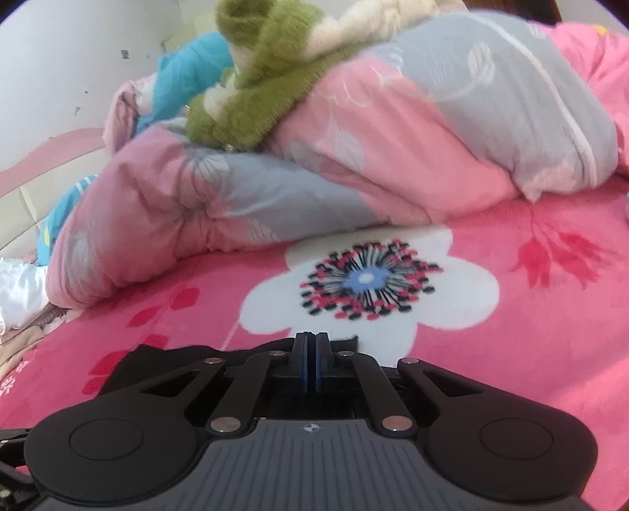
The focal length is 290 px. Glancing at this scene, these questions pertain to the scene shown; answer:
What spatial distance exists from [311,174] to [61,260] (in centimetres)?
43.2

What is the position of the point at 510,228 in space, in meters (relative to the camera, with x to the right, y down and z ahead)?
(0.217, -0.045, 0.267)

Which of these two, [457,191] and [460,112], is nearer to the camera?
[460,112]

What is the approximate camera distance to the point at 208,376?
7.8cm

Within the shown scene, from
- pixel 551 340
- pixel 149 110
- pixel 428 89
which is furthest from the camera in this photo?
pixel 149 110

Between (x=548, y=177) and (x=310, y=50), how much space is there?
310mm

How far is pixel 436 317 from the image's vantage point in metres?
0.21

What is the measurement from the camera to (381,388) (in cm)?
7.3

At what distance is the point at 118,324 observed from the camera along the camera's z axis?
0.34m

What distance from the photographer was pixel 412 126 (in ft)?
0.83

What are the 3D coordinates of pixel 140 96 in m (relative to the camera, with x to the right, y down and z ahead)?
(-0.345, -0.348, 0.442)

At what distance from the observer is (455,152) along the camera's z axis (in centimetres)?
26.4

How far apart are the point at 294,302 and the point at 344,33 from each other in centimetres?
30.3

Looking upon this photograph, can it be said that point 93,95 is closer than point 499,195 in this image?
No

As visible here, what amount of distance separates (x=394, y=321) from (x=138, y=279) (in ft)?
1.25

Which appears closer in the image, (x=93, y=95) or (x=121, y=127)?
(x=121, y=127)

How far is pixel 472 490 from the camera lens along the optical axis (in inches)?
1.38

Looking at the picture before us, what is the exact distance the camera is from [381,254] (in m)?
0.30

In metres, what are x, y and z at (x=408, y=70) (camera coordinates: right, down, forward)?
(0.095, -0.195, 0.229)

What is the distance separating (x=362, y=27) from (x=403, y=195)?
0.22 m

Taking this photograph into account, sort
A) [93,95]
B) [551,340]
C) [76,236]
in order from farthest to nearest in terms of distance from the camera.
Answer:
[93,95], [76,236], [551,340]

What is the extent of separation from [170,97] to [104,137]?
20.0 cm

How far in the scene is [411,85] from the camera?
0.23 meters
